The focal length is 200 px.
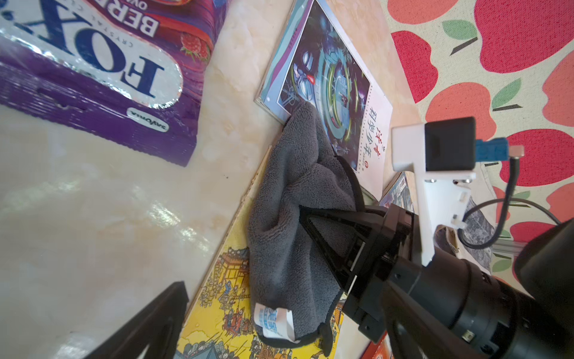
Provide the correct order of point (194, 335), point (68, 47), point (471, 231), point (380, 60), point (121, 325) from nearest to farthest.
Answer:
point (68, 47)
point (121, 325)
point (194, 335)
point (380, 60)
point (471, 231)

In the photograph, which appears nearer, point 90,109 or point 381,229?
point 90,109

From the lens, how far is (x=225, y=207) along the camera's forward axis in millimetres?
173

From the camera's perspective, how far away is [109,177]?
0.412ft

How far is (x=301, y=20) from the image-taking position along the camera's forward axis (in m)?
0.24

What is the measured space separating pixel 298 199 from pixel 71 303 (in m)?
0.16

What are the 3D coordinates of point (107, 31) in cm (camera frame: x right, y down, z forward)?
(-9.8, -7.5, 11.2)

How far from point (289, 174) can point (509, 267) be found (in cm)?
95.7

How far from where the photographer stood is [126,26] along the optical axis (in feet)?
0.39

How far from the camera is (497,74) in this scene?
0.43 meters

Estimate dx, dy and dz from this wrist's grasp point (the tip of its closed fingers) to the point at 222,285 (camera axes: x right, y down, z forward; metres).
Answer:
(-0.050, 0.033, 0.068)

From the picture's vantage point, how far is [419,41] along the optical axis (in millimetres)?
450

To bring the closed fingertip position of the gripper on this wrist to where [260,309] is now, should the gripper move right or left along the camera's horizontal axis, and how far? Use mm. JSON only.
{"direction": "left", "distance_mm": 19}

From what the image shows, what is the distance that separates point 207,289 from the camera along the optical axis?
156mm

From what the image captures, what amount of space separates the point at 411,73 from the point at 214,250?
1.919 ft

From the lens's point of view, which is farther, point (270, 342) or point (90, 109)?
point (270, 342)

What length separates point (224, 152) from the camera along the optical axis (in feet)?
0.57

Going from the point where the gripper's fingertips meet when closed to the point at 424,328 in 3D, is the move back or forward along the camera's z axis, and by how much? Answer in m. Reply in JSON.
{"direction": "back", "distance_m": 0.028}

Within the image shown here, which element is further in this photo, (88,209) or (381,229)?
(381,229)

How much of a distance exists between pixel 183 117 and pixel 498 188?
85.4 cm

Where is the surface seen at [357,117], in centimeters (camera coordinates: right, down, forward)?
(11.5, -8.6, 31.2)

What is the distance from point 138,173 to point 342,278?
17.2 centimetres

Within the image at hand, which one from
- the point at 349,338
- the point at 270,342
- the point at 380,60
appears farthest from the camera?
the point at 380,60

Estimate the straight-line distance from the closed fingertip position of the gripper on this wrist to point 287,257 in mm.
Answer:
89

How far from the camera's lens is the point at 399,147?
0.468 feet

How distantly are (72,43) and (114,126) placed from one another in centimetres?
4.1

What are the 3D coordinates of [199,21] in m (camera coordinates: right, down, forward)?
(-0.059, -0.101, 0.139)
